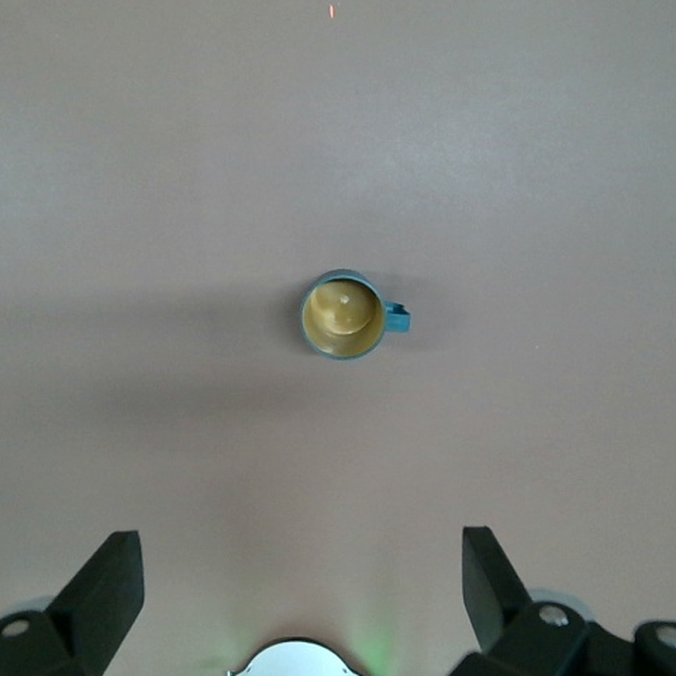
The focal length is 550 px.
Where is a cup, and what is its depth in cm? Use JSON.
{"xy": [345, 316], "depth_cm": 59.9}
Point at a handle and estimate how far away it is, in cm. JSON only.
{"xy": [396, 316], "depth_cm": 56.8}
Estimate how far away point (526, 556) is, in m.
0.67
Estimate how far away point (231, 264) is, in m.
0.60
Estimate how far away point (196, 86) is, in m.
0.56
